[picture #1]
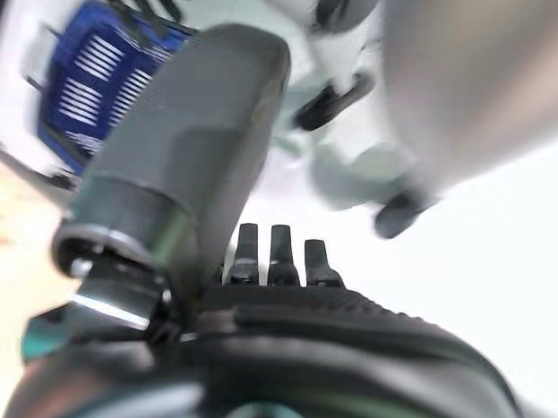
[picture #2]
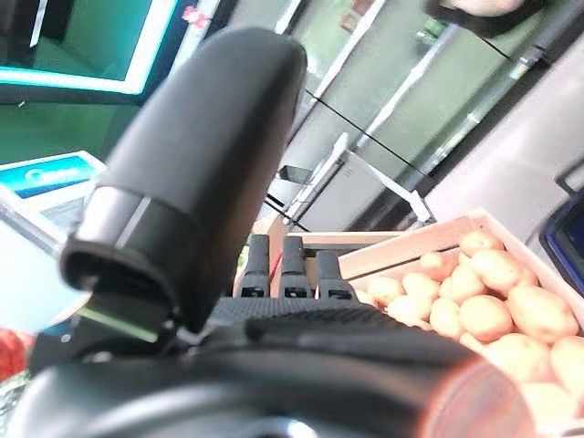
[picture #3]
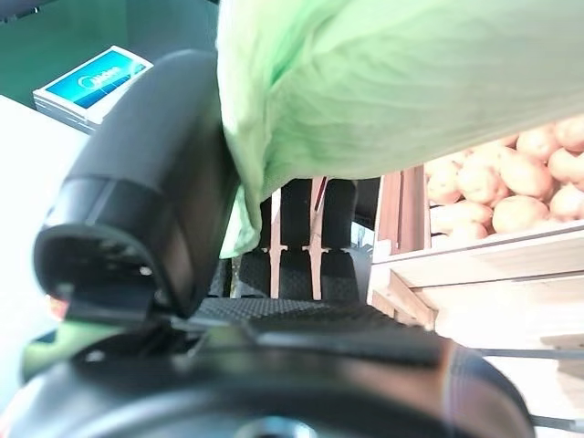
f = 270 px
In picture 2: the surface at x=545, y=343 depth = 28.9 cm.
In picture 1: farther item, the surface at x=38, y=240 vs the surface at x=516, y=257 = The surface at x=516, y=257.
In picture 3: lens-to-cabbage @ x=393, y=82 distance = 7.8 cm.
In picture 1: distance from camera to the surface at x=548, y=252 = 45.7 cm.
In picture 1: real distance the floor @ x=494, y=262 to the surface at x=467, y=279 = 4.9 cm.
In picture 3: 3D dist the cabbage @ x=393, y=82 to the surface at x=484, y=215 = 37.2 cm.
